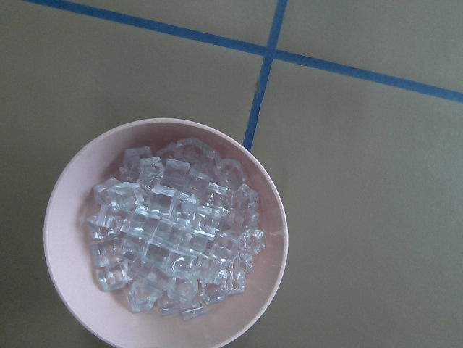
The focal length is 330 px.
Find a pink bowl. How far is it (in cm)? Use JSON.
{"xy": [103, 312], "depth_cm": 30.7}
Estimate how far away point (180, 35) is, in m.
0.359
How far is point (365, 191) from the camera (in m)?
0.366
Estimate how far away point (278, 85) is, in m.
0.361
